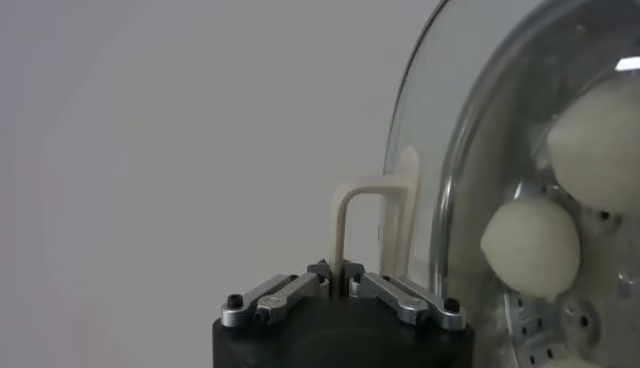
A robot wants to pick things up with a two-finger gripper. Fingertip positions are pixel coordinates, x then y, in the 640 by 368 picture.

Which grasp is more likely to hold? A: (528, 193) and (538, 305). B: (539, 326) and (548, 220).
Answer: A

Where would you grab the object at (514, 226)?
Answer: [[537, 302], [538, 195]]

